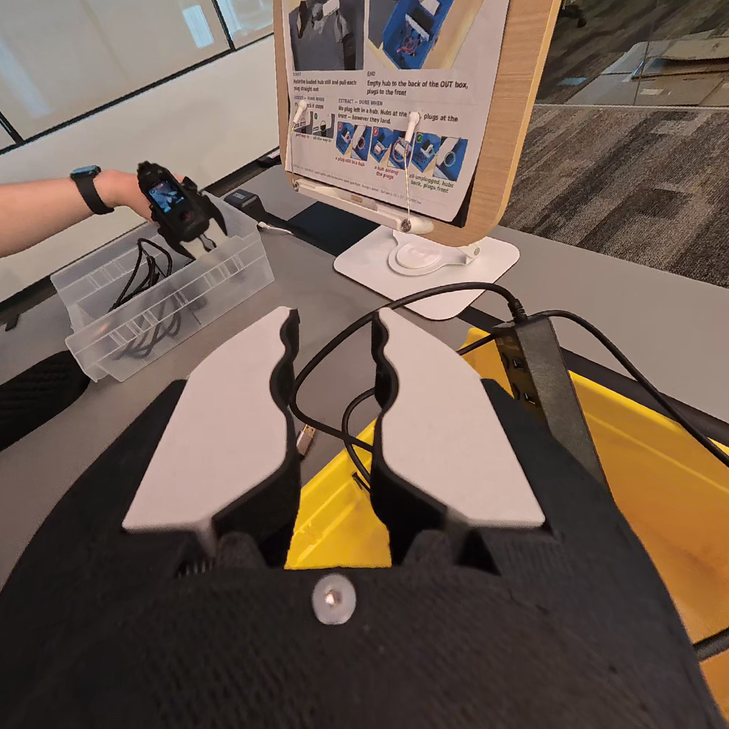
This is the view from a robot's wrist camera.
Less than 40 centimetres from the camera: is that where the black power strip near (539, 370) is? Yes.
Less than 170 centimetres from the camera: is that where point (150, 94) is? No.
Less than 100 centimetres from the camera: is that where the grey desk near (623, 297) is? Yes.
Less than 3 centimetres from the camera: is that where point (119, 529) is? No.
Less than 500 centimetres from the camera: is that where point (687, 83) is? Yes.
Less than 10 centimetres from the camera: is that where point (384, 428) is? Yes.
